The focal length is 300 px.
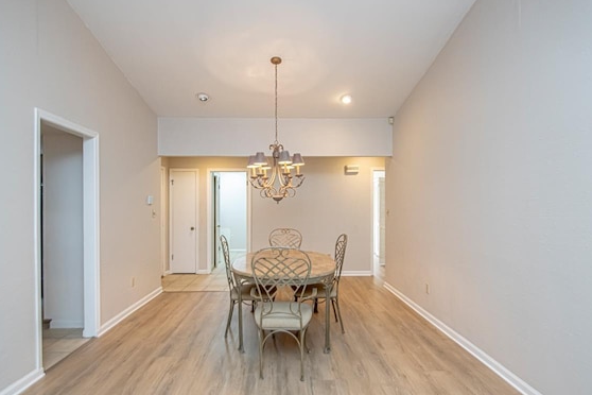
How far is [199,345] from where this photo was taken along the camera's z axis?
293 cm

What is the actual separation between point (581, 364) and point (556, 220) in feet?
2.83

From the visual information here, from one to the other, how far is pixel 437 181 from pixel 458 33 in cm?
151

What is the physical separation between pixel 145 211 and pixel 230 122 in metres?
1.82

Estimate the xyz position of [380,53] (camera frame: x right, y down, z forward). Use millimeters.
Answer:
(940, -1622, 3465)

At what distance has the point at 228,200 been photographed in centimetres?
882

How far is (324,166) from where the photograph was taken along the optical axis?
231 inches

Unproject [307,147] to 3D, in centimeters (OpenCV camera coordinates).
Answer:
(16, -80, 479)

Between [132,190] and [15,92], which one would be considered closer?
[15,92]

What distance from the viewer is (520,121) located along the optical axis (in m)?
2.35

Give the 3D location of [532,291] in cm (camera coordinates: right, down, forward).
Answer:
(167, 67, 223)

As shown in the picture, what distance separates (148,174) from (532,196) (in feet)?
14.3

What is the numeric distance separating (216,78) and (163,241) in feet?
11.4

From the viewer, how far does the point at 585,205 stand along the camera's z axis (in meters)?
1.87

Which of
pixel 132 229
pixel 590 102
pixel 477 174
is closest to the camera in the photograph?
pixel 590 102

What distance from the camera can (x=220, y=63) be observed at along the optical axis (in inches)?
138

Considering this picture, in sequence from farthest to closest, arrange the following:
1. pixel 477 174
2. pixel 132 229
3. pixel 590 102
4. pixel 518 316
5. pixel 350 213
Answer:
pixel 350 213 > pixel 132 229 > pixel 477 174 > pixel 518 316 > pixel 590 102

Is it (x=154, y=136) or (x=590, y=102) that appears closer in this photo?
(x=590, y=102)

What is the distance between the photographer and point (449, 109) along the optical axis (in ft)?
10.8

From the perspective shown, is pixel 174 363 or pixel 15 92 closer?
pixel 15 92

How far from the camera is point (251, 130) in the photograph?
4715 mm

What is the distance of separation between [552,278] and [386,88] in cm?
288

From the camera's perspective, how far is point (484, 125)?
2.75m
